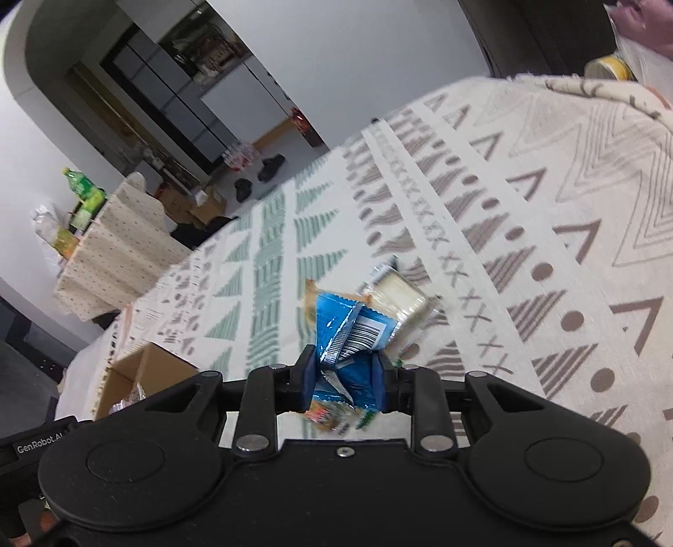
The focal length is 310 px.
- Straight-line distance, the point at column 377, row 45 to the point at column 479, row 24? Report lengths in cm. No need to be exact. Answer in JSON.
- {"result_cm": 94}
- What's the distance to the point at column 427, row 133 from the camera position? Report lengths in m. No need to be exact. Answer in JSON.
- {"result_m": 0.39}
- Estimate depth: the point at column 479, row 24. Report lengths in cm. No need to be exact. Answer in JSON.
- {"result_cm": 37}
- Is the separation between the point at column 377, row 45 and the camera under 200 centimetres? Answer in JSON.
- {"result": true}
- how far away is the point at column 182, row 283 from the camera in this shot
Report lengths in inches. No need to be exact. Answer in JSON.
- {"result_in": 24}
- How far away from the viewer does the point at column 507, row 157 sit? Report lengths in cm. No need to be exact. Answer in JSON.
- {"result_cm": 28}
